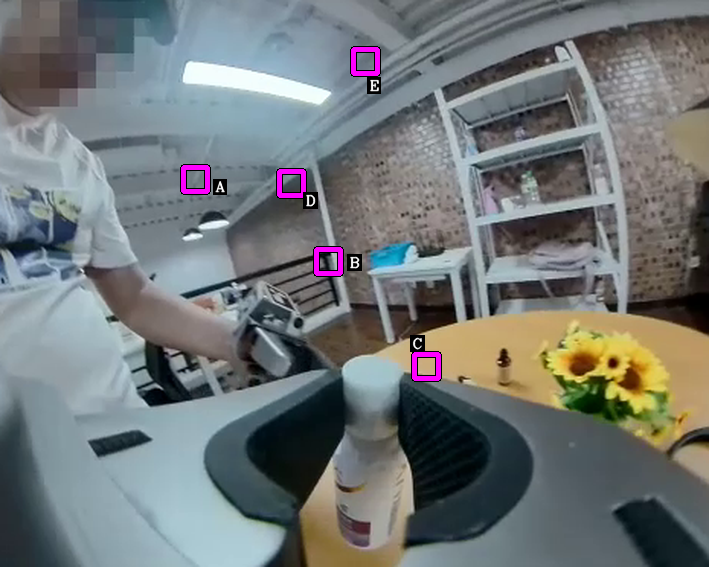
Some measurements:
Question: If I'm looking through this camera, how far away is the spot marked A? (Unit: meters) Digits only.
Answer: 3.03

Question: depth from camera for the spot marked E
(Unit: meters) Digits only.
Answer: 1.86

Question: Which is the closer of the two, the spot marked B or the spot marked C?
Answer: spot marked C

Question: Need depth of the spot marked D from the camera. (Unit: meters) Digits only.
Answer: 3.87

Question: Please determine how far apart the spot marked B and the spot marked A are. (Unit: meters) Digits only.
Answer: 2.54

